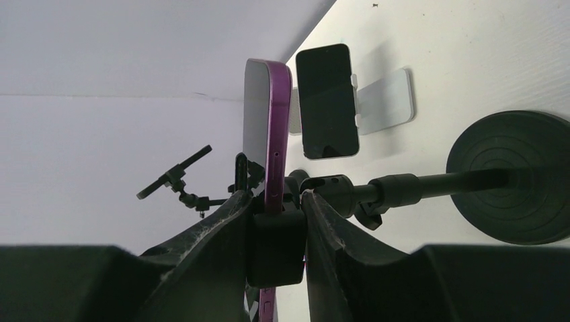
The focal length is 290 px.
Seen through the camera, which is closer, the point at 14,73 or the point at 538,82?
the point at 538,82

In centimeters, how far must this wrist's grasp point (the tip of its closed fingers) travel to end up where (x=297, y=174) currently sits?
46.4

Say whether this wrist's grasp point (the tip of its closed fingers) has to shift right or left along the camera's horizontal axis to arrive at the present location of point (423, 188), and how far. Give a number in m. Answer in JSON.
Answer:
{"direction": "right", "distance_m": 0.097}

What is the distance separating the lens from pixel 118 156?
30.21 inches

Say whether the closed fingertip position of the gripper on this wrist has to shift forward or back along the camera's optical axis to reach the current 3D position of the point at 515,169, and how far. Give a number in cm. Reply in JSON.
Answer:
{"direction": "forward", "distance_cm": 8.0}

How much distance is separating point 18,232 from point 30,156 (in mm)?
179

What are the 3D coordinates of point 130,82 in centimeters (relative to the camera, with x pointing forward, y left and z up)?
(72.8, 38.6, 19.6)

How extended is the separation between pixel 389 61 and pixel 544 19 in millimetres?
167

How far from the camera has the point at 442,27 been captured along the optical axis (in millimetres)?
303

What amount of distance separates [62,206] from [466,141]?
0.84 m

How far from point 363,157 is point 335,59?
0.15 meters

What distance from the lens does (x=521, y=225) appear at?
0.23 m

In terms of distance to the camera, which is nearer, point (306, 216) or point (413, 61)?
point (306, 216)

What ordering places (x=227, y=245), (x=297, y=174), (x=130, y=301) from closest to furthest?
1. (x=130, y=301)
2. (x=227, y=245)
3. (x=297, y=174)

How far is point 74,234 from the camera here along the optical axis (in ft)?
2.30

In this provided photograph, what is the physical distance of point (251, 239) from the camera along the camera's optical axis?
11.8 cm

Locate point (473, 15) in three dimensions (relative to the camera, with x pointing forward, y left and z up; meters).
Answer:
(0.273, -0.182, 0.138)

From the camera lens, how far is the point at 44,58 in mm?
591

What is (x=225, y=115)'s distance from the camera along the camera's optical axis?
2.958ft

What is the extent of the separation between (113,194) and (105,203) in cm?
2.9

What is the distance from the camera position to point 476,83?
10.74 inches

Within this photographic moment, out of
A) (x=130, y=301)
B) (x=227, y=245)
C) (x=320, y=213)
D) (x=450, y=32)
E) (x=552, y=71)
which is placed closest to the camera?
(x=130, y=301)

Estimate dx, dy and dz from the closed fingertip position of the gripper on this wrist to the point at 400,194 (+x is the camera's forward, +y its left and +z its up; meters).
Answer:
(0.037, -0.078, -0.004)

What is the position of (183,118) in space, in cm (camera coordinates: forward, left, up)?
(85.0, 29.2, 12.1)

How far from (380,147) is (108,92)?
71.8 centimetres

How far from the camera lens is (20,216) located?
0.67 m
